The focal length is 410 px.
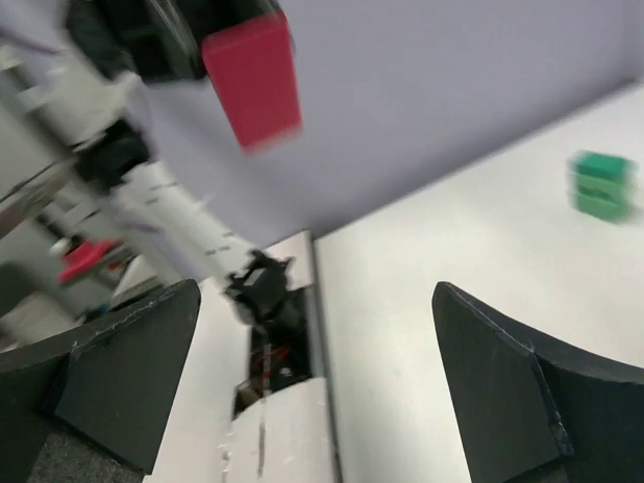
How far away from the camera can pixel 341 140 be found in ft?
2.588

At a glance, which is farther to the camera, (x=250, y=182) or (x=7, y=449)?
(x=250, y=182)

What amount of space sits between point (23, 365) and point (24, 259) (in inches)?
106.18

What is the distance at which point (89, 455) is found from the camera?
0.282 ft

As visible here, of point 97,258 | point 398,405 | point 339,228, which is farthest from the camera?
point 97,258

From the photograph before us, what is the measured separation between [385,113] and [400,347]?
448 millimetres

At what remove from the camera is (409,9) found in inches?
26.94

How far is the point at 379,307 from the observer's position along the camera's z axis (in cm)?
60.7

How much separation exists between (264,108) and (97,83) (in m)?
0.310

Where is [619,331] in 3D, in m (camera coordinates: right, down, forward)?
(0.303, 0.092, 0.407)

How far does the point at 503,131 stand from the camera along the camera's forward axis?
2.633ft

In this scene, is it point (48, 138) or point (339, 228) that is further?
point (339, 228)

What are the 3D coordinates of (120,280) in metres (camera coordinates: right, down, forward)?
(-0.591, 0.115, 1.206)

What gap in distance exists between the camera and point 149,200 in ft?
1.745

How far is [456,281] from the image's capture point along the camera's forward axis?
572mm

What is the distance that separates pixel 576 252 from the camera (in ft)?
1.670

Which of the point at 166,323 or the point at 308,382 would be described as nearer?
the point at 166,323

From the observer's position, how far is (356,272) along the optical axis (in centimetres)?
70.0

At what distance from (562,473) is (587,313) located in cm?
44.8

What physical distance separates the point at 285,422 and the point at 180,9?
474 mm

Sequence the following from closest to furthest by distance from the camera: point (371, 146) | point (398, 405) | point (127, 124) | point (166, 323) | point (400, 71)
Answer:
point (166, 323) < point (398, 405) < point (127, 124) < point (400, 71) < point (371, 146)

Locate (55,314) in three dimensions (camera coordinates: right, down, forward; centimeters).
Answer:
(-52.3, 14.5, 80.8)

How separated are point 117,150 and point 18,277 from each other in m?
2.307
